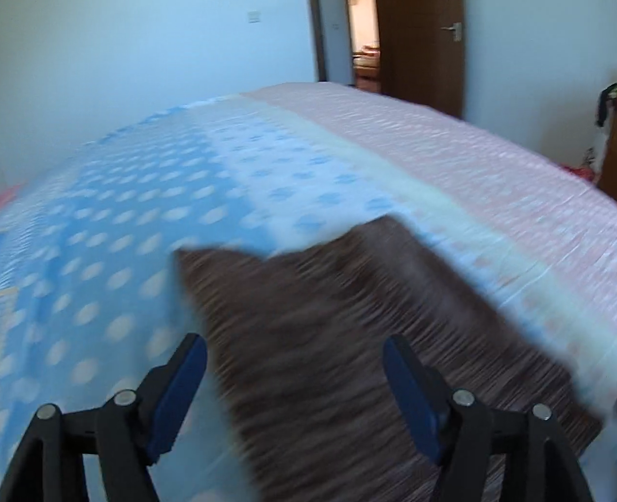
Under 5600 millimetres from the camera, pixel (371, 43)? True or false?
true
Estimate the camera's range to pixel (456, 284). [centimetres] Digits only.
23.1
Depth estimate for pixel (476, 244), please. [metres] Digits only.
0.286
